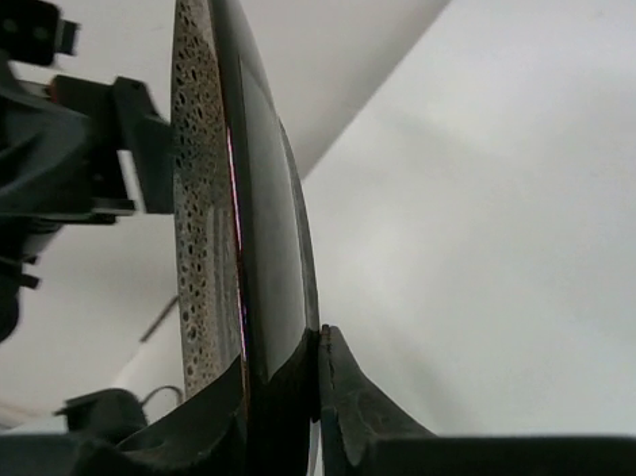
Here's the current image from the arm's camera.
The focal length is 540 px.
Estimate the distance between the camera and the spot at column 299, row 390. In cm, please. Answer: 11.5 centimeters
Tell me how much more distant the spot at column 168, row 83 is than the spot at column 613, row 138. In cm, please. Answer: 24.2 centimeters
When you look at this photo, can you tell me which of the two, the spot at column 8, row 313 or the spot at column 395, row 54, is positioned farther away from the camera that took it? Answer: The spot at column 395, row 54
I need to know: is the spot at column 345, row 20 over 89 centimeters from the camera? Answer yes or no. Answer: No
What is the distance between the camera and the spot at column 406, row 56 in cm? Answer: 68.2 centimeters
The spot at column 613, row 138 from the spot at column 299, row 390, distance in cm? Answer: 37.6 centimeters
